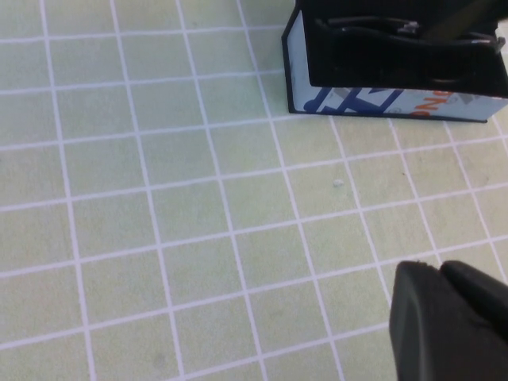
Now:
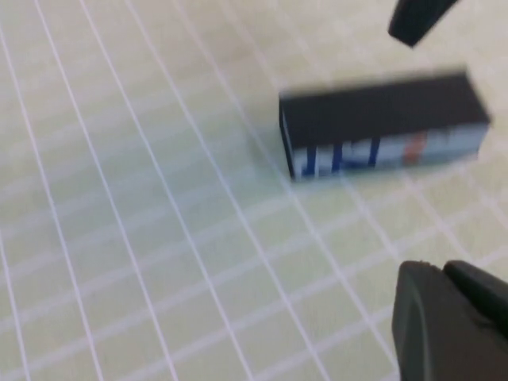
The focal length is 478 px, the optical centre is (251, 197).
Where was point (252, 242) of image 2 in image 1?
[210, 160]
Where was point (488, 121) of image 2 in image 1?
out of view
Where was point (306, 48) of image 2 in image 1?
out of view
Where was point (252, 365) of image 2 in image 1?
[174, 301]
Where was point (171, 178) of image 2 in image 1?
[132, 49]
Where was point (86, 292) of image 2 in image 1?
out of view
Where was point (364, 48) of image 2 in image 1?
out of view
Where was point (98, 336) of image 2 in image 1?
out of view
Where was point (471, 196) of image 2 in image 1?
[458, 179]
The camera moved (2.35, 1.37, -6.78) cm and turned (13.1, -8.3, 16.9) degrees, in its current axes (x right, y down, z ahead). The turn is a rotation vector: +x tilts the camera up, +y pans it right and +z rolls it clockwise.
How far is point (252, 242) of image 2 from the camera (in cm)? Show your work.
Same point in image 1: (210, 160)
Lens distortion: small
Without the rotation = (210, 160) rotated by (-13.1, 8.3, -16.9) degrees = (286, 272)
Shift in x = 286 − 252 = 34 px
Pixels from centre = 286 − 251 = 35 px
Depth = (focal length × move right − pixels from centre × move ahead) ÷ shift = (478 × 2.35 − 35 × (-6.78)) ÷ 34 = (1123.3 − (-237.3)) ÷ 34 = 1360.6 ÷ 34 = 40.0 cm
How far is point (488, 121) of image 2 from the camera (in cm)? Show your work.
Same point in image 1: out of view, so can't triangulate
Depth ≈ 40.4 cm
